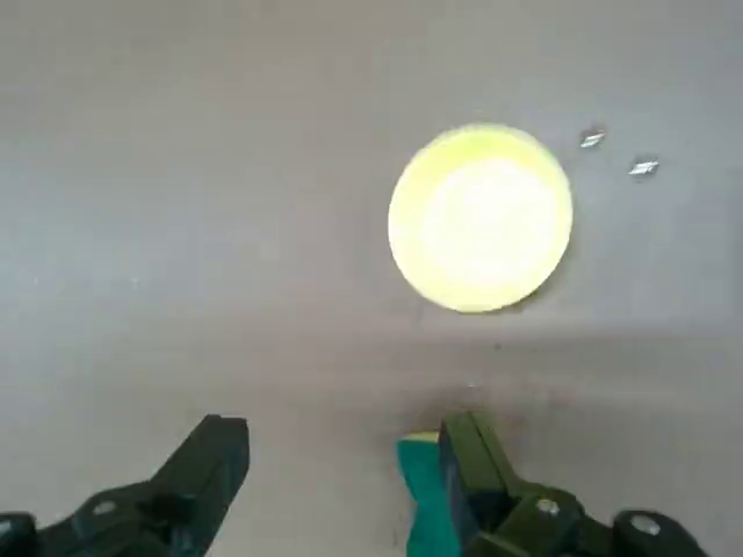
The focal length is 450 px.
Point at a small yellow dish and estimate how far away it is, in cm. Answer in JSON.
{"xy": [478, 218], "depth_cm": 33.2}
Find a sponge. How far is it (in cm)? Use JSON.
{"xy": [420, 500], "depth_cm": 33.0}
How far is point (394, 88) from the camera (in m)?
0.359
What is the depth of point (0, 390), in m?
0.588
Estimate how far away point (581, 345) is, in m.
0.315
